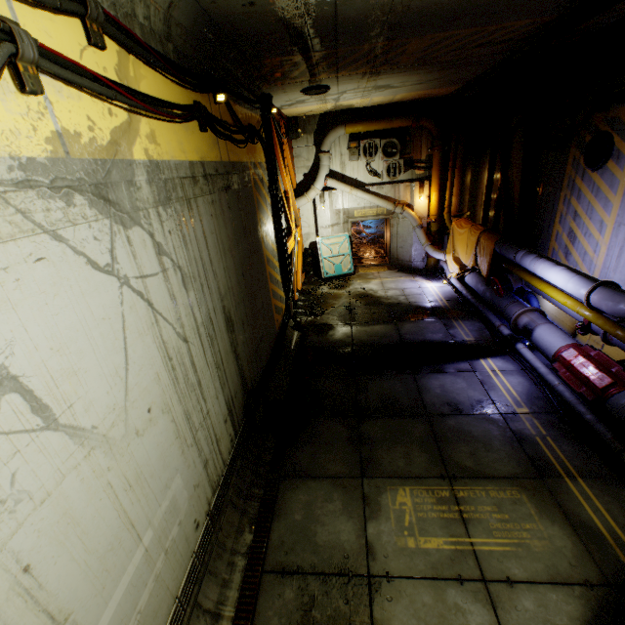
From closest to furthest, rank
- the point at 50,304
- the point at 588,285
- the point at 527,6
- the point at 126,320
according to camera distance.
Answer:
the point at 50,304
the point at 126,320
the point at 527,6
the point at 588,285

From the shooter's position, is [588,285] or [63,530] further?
[588,285]

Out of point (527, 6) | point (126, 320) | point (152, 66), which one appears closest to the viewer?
point (126, 320)

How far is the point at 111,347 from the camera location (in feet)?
9.04

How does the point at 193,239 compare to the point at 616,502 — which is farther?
the point at 616,502

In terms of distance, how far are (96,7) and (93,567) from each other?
4581 mm

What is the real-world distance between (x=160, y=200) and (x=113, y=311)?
5.00 feet

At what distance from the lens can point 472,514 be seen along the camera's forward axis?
4.86 meters

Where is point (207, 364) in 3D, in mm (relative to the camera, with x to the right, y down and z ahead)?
(-1531, 762, 4559)

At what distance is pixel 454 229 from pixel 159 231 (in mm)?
12713

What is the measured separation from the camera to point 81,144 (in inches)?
101

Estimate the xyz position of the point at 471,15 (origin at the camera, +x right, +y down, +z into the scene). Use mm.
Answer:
(2670, -5003, 5258)

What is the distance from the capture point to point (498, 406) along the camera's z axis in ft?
22.4

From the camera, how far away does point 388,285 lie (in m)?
14.0

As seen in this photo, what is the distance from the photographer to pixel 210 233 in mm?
4914

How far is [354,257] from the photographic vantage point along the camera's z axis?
18141 millimetres

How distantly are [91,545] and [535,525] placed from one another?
564 cm

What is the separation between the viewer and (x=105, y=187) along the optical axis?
2.79m

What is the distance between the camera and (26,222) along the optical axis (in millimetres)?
2080

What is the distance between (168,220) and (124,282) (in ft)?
3.78

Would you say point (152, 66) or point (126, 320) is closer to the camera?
point (126, 320)

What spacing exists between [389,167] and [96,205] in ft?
44.1

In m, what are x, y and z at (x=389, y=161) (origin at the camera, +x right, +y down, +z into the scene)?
(3.32, -6.53, 13.52)
